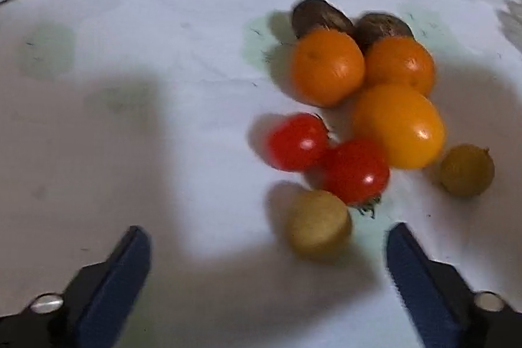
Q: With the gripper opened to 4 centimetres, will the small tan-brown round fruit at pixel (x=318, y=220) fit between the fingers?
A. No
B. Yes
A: B. Yes
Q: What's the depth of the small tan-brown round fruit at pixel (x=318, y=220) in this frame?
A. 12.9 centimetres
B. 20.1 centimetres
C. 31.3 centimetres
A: A. 12.9 centimetres
